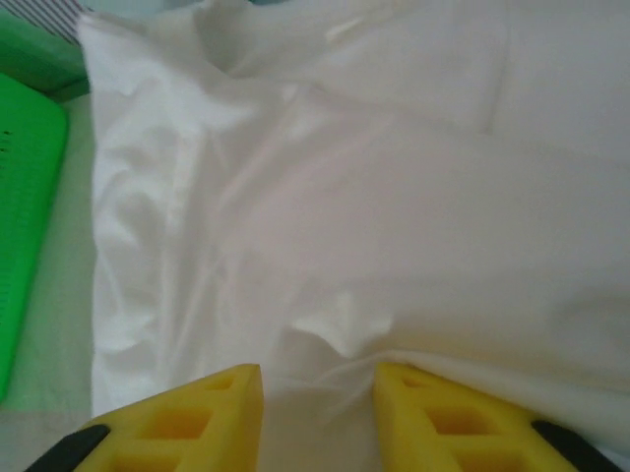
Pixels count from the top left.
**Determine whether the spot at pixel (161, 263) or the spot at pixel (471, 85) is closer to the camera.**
The spot at pixel (471, 85)

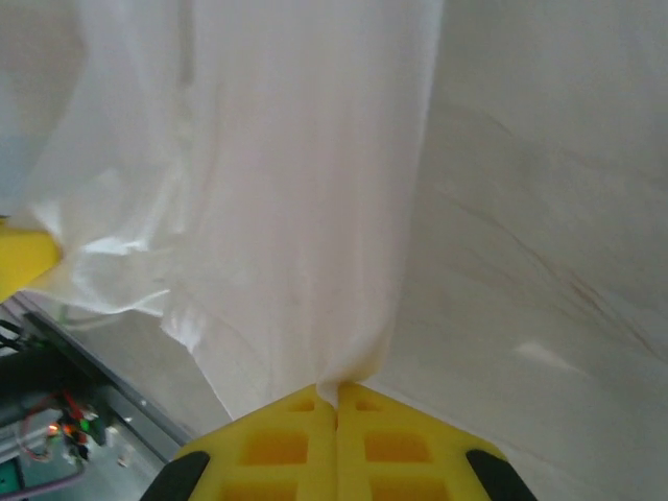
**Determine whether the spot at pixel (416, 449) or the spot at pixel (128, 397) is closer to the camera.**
The spot at pixel (416, 449)

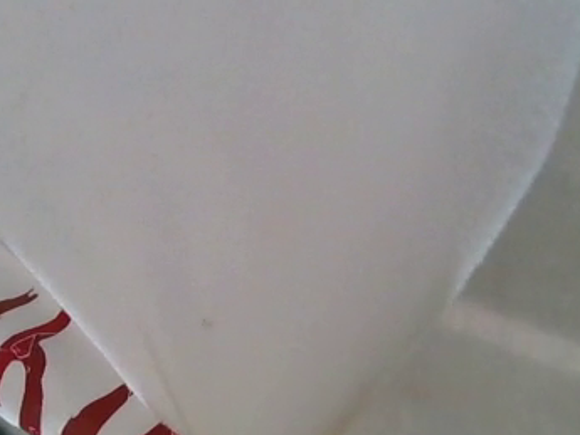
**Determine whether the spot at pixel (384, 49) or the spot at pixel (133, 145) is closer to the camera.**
The spot at pixel (384, 49)

